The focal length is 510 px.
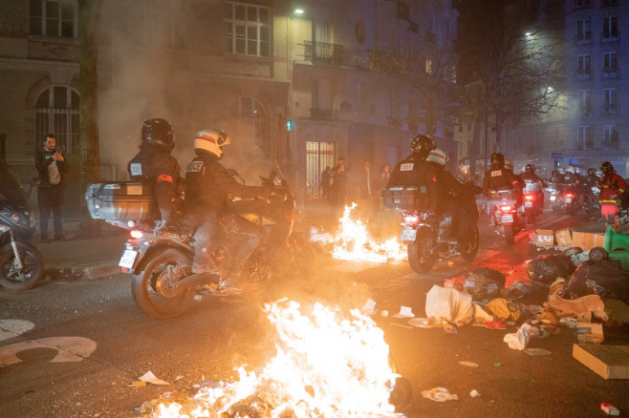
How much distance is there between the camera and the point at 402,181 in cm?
769

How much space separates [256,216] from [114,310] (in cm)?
193

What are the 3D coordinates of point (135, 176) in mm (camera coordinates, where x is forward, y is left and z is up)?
(5316, 1882, 346)

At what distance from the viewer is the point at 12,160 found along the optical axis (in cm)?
1983

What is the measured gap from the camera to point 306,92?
90.6 feet

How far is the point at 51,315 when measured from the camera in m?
5.55

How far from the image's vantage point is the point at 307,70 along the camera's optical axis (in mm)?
27344

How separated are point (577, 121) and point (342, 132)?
33591 mm

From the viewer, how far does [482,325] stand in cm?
490

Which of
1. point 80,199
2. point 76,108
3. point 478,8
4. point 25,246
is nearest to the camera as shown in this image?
point 25,246

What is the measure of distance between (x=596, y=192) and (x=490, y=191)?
36.6 ft

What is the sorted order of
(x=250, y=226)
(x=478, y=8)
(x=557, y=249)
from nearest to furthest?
1. (x=250, y=226)
2. (x=557, y=249)
3. (x=478, y=8)

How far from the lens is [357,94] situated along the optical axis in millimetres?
29781

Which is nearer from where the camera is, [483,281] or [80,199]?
[483,281]

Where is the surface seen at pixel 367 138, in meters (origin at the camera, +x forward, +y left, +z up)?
(30.16, -3.16, 4.19)

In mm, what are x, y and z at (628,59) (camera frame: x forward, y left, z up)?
(48844, -30300, 14435)

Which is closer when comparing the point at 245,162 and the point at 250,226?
the point at 250,226

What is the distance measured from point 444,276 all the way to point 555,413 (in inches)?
173

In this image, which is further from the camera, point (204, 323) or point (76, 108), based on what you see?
point (76, 108)

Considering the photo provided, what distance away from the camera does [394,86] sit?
101 feet

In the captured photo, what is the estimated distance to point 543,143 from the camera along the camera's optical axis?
53594 millimetres

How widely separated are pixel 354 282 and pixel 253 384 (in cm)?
396

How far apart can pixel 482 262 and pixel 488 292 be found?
2947mm
